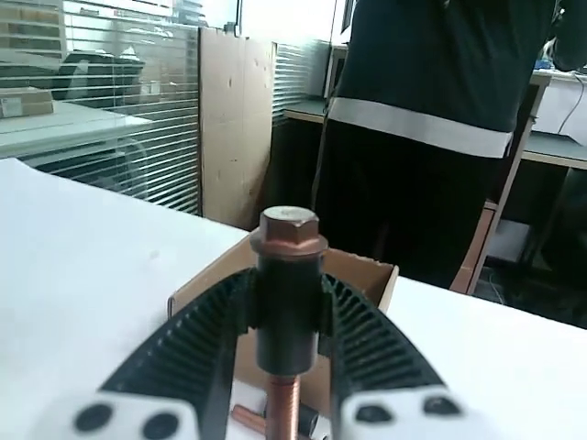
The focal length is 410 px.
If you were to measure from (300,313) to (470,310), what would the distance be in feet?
1.288

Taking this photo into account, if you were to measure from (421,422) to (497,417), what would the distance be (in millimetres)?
309

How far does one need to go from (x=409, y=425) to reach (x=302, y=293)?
0.058 metres

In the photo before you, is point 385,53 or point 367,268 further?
point 385,53

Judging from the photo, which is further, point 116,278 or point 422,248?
point 422,248

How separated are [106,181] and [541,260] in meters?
1.743

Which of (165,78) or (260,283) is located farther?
(165,78)

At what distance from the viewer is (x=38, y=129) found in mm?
840

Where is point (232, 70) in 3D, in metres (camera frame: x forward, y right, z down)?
(1.270, -0.212, -0.460)

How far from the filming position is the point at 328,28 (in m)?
1.973

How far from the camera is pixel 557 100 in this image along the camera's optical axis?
5.761 ft

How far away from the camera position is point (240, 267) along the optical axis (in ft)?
1.391

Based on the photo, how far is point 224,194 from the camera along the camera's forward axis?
1.359m

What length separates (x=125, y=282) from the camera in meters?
0.436

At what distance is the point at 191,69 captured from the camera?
1150mm

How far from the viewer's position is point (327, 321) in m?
0.127

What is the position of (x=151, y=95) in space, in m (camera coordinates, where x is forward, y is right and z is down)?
(1.050, -0.379, -0.315)

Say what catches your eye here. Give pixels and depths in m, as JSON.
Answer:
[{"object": "upright black sleeve", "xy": [287, 321], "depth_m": 0.128}]
